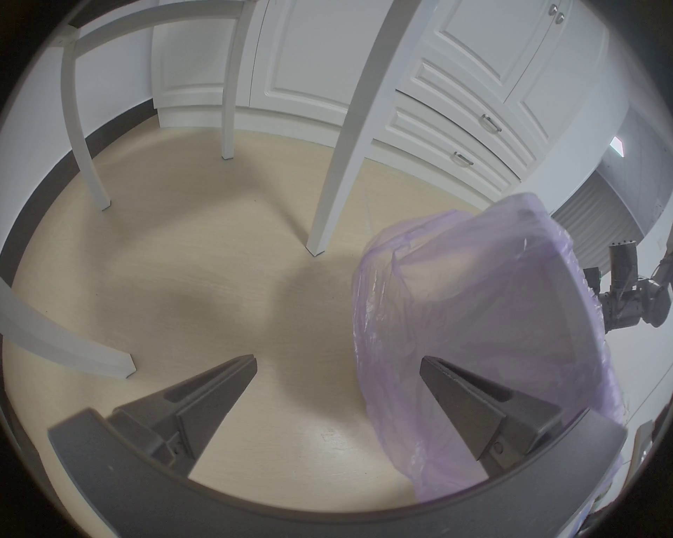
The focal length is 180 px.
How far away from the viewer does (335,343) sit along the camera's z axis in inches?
9.44

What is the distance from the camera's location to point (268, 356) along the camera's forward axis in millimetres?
205

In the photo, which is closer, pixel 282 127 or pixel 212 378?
pixel 212 378

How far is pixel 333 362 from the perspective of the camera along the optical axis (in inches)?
8.87

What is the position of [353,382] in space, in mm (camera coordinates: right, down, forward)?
(23, 151, 219)

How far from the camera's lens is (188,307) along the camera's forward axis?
0.656 ft

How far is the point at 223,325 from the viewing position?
0.205 m

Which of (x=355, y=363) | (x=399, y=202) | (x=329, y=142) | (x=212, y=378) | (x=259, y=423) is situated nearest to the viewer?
(x=212, y=378)

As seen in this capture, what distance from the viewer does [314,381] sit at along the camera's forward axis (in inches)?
8.08

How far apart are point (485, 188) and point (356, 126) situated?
89.7 cm

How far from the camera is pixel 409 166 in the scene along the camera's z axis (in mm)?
637

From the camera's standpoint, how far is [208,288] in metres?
0.222

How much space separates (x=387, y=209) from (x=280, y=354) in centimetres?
42.0

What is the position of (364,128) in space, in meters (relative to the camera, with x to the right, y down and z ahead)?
(0.026, -0.130, 0.140)

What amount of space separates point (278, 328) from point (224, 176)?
36.5 centimetres

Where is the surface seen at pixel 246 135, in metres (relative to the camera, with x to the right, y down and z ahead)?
(-0.300, -0.452, 0.482)

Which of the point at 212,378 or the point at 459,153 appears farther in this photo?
the point at 459,153

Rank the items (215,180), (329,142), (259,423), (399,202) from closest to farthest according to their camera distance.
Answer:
(259,423)
(215,180)
(399,202)
(329,142)

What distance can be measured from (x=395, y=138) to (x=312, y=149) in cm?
29.4

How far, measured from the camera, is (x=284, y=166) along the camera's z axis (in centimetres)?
43.2

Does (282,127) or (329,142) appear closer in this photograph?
(282,127)

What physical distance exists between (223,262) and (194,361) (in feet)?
0.483

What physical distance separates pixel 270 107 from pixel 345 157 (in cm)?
53.5
